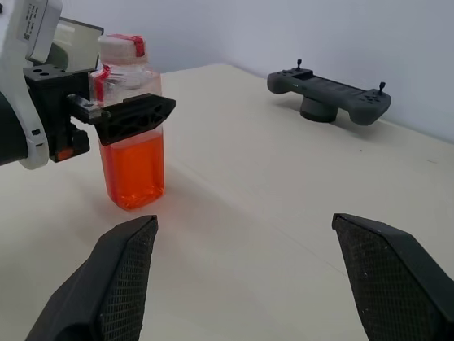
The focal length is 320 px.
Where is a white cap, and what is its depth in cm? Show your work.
Location: (121, 49)
Endpoints: (100, 50), (146, 48)
Span in pixels = √((146 − 100)² + (50 − 48)²) = 46 px
True span ≈ 3.4 cm
Distance from the camera = focal length × true span ÷ span in pixels = 320 × 3.4 ÷ 46 = 23.7 cm
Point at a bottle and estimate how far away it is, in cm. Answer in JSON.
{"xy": [132, 160], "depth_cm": 29.3}
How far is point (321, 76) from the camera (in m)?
0.626
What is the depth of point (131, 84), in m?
0.245
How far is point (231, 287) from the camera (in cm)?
25.2
